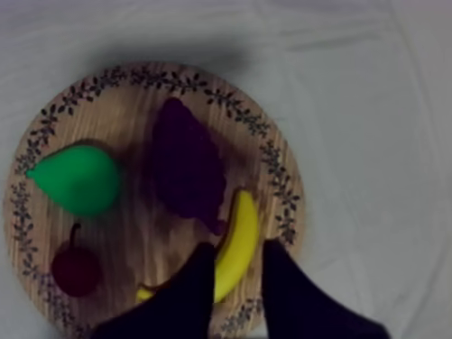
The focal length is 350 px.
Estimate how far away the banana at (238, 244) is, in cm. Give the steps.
Real span ≈ 9.9 cm
Endpoints: (221, 300), (252, 201)
Span in pixels = √((252 - 221)² + (300 - 201)²) = 104 px
Distance = focal length × real span / span in pixels = 350 × 9.9 / 104 = 33.3 cm
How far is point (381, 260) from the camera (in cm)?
40.7
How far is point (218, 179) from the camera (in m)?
0.305
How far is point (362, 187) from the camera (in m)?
0.397
